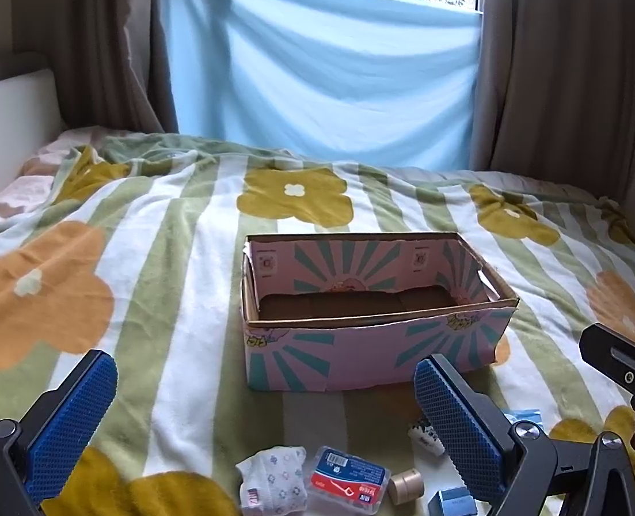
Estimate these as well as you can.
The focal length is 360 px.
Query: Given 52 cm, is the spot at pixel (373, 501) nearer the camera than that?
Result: yes
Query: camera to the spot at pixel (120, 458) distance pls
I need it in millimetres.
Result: 270 mm or so.
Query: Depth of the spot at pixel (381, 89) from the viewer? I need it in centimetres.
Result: It's roughly 108.4 cm from the lens.
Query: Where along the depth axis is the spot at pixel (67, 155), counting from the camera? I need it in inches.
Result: 26.0 in from the camera.
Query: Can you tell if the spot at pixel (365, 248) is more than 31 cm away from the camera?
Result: yes
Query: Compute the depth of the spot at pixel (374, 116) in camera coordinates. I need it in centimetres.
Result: Looks like 113.5 cm.
